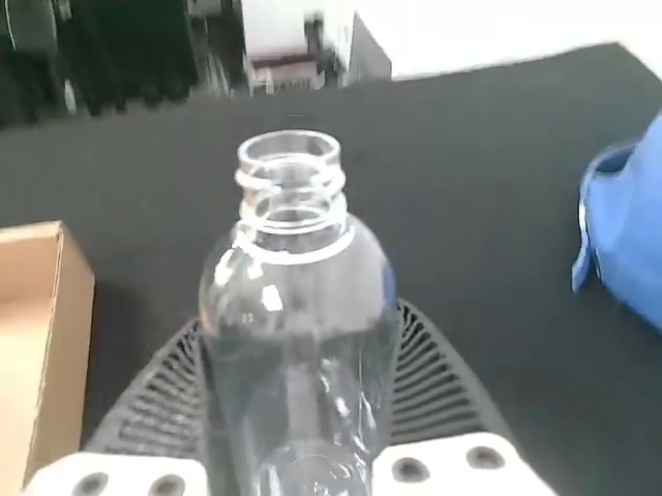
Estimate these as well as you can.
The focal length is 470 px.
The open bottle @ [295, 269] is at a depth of 4.0 inches.
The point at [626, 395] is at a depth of 9.6 inches.
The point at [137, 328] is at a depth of 10.7 inches.
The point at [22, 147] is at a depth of 15.3 inches.
